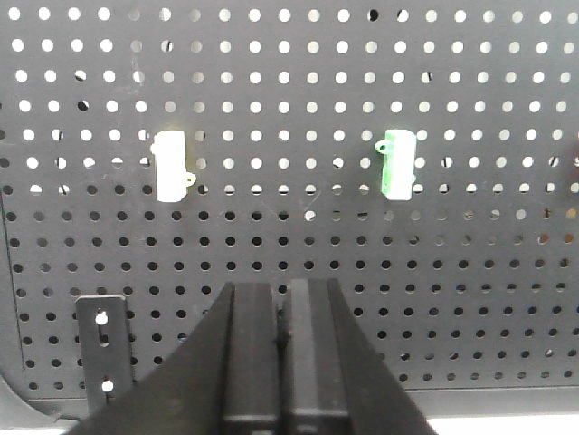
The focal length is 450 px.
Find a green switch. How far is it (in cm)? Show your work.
Position in the image: (396, 164)
Edge pixels: (395, 130), (395, 199)
Apparent size = 199 - 130 = 69 px
Real size ≈ 3.9 cm
Depth = focal length × real size / apparent size = 450 × 3.9 / 69 = 25.4 cm
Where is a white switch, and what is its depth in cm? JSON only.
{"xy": [169, 164], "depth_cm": 24.1}
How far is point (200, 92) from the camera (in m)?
0.248
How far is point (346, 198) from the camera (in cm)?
26.5
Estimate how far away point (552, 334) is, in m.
0.294
